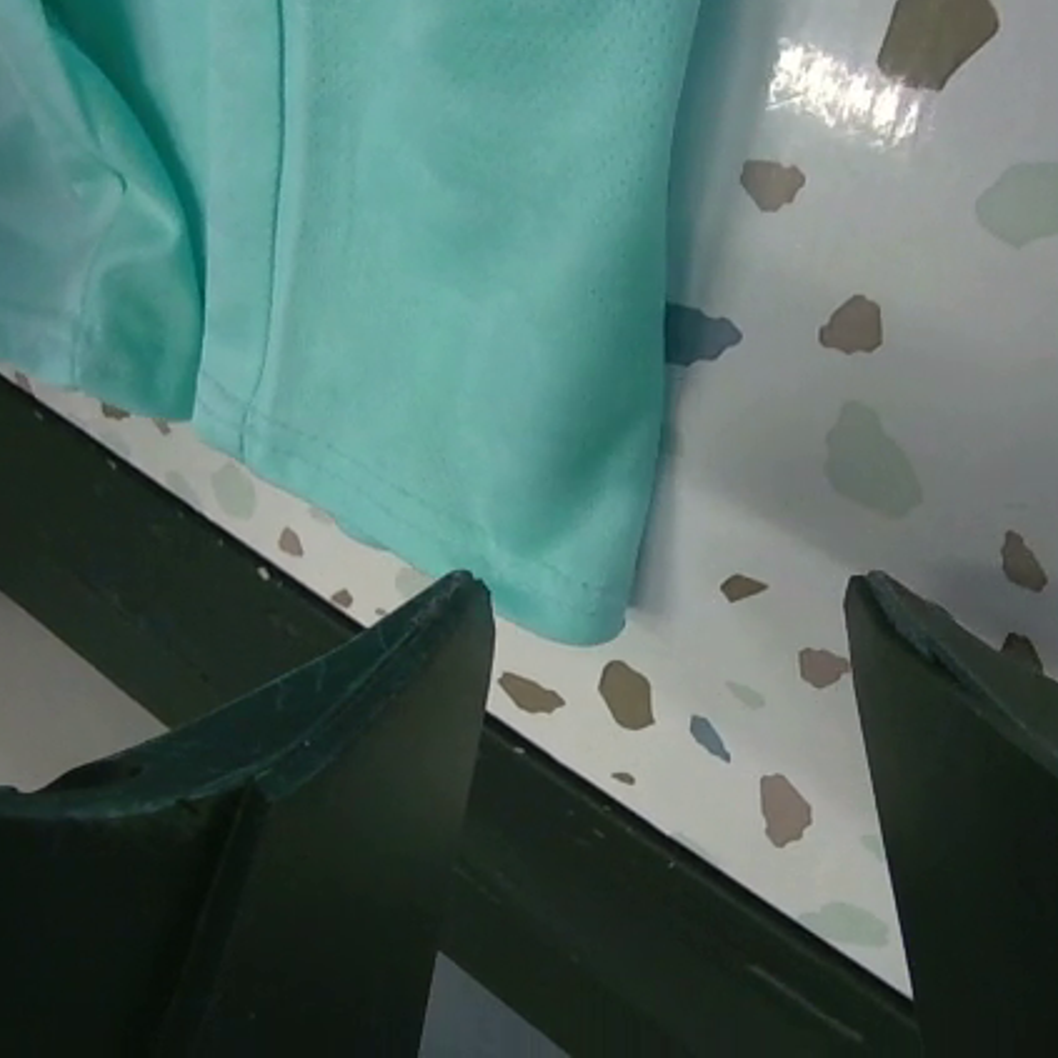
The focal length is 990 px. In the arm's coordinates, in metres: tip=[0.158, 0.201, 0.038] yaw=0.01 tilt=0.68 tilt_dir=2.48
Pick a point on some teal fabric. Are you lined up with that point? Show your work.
Teal fabric: pixel (286, 151)
Where the gripper would land if it went straight down: (760, 508)
Error right in the image: about -0.091 m
Error up in the image: about 0.055 m
Image right, in the arm's axes = (cos(yaw), sin(yaw)) = (cos(0.01), sin(0.01)) = (1.000, 0.010)
Image up, in the arm's axes = (-sin(yaw), cos(yaw)) = (-0.010, 1.000)
Move = error right * image right + error up * image up = -0.091 * (1.000, 0.010) + 0.055 * (-0.010, 1.000) = (-0.092, 0.054) m
New position = tip + move = (0.158, 0.201) + (-0.092, 0.054) = (0.066, 0.255) m
Length of the move = sqrt((-0.092)^2 + 0.054^2) = 0.107 m
Lined up (within 0.02 m)? 0.107 >= 0.02, so no
